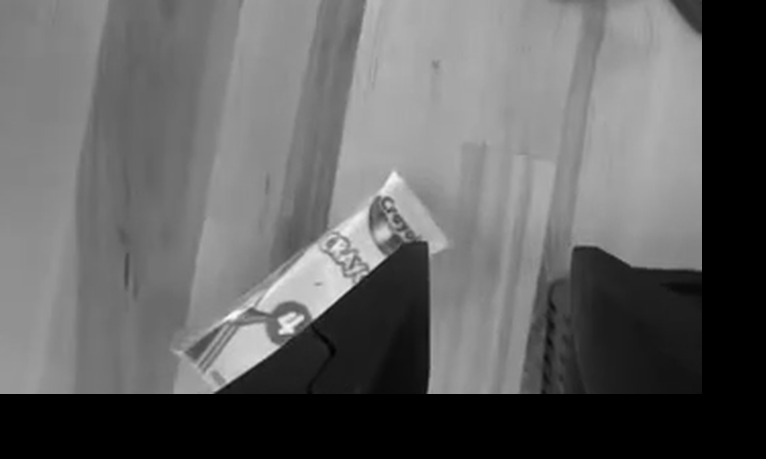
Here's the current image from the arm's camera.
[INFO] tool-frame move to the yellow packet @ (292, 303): left: 6 cm; down: 6 cm; forward: 10 cm
